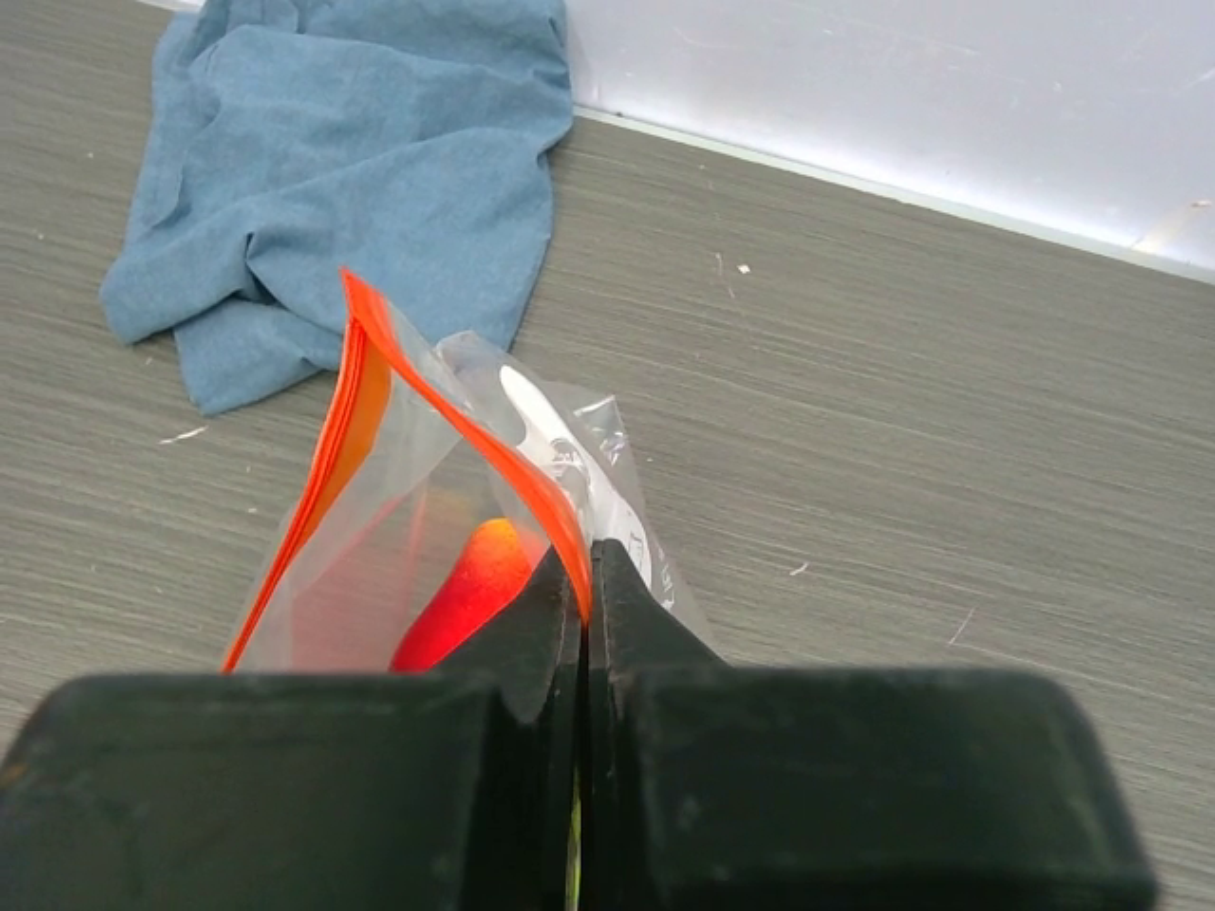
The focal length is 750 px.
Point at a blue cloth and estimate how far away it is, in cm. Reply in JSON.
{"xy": [369, 137], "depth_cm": 48.5}
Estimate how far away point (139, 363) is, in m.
0.418
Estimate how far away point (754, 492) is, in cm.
42.3
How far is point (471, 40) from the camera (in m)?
0.509
